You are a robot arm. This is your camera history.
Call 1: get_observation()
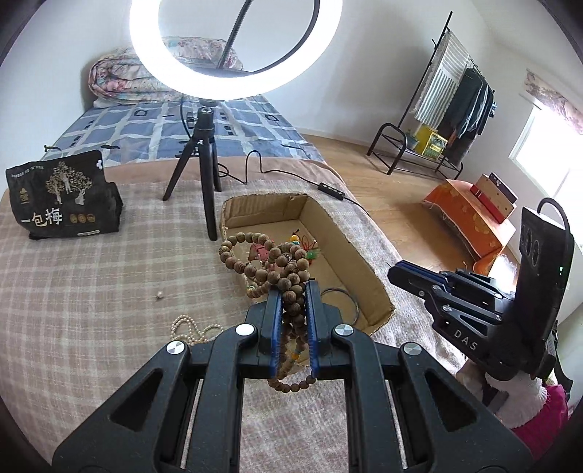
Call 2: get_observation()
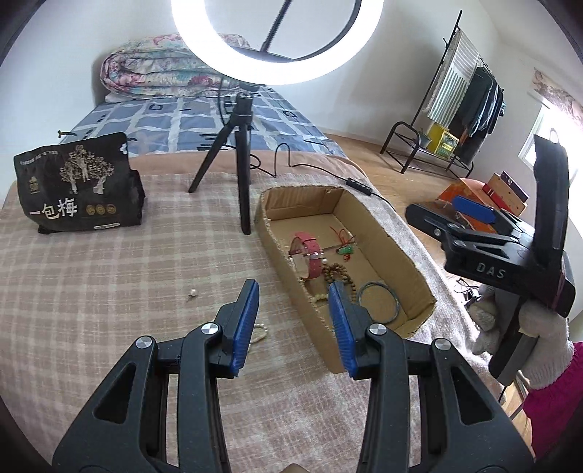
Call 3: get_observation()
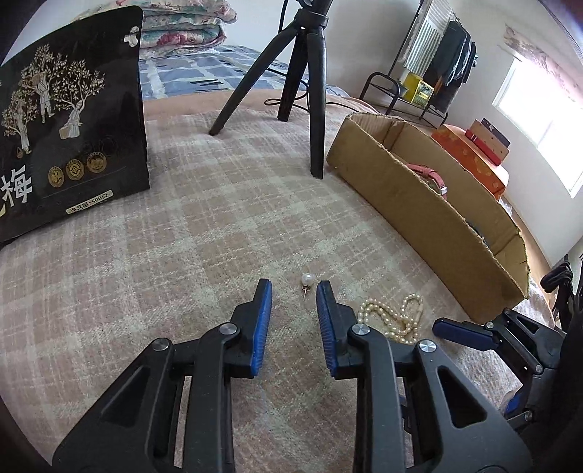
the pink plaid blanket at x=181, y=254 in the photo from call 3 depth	13.2 cm.
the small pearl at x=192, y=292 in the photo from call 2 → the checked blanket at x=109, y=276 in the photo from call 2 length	12.2 cm.
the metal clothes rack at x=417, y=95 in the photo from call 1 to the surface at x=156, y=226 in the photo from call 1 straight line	199.3 cm.
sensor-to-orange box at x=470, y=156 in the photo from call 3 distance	116.4 cm.
